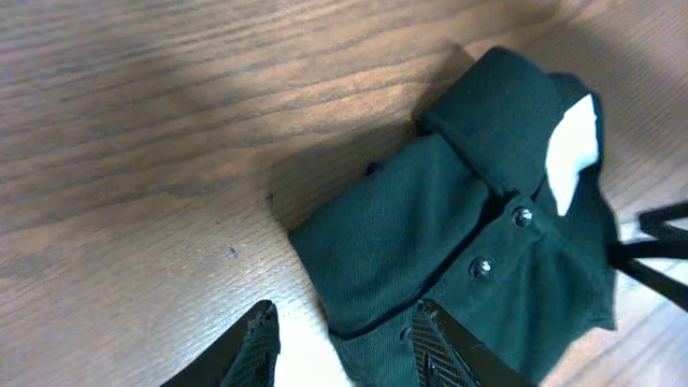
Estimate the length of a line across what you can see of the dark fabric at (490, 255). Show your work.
Actual span ≈ 15.0 cm
Endpoints: (398, 154), (569, 342)
Span in pixels = √((569 − 398)² + (342 − 154)²) = 254 px
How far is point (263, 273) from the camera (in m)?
0.202
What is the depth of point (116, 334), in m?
0.176
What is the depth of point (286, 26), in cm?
22.8
